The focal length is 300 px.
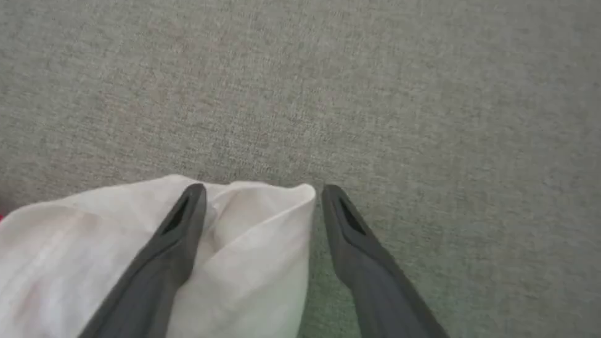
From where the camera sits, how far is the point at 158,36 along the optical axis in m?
0.13

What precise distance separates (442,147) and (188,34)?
126 mm

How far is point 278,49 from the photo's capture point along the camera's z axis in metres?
0.14

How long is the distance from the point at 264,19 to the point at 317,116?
5.7cm

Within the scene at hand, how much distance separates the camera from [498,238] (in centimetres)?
13.2

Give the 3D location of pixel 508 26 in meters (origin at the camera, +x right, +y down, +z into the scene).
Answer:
(0.110, -0.076, 0.167)

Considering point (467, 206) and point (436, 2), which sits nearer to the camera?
point (467, 206)

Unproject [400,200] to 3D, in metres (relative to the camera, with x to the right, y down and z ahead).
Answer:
(0.040, 0.013, 0.130)

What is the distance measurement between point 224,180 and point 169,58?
0.06 m

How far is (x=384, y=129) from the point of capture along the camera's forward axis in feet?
0.45

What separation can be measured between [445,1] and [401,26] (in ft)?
0.11

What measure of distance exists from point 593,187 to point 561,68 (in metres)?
0.06

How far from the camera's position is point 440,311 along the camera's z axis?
12.2 centimetres

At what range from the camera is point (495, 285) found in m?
0.13

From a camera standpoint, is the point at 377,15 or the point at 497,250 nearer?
the point at 497,250

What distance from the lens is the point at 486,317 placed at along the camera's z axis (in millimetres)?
124

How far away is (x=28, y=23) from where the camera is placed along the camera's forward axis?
12.6 cm

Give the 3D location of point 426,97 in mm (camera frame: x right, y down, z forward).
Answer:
(57, -33, 144)

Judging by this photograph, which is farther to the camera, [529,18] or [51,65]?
[529,18]

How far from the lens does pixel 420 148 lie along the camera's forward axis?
137 mm

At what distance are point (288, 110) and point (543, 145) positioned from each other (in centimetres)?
11.7
